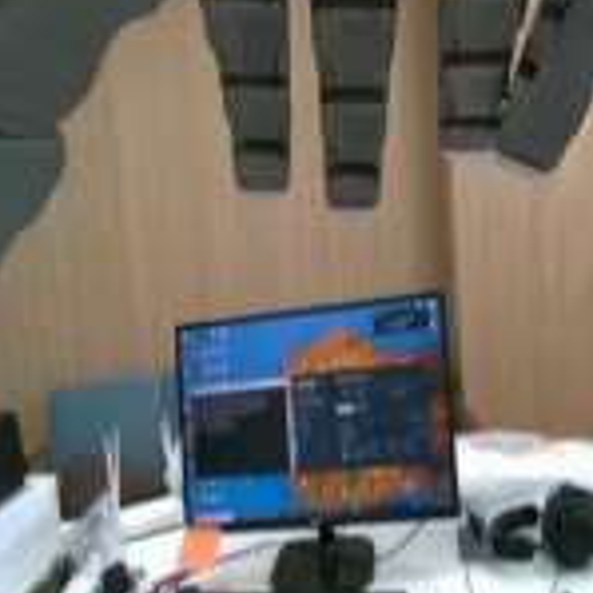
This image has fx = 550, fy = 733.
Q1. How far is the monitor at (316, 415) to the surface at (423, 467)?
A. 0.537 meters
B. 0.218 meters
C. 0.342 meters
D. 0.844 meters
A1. B. 0.218 meters

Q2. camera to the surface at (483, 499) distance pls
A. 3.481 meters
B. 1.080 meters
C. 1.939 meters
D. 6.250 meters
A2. B. 1.080 meters

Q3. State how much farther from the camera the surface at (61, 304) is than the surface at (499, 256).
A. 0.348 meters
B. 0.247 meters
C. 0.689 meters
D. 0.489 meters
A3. D. 0.489 meters

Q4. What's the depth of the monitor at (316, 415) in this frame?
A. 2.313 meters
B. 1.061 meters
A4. B. 1.061 meters

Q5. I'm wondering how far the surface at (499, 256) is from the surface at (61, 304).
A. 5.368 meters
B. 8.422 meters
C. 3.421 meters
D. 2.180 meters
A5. D. 2.180 meters

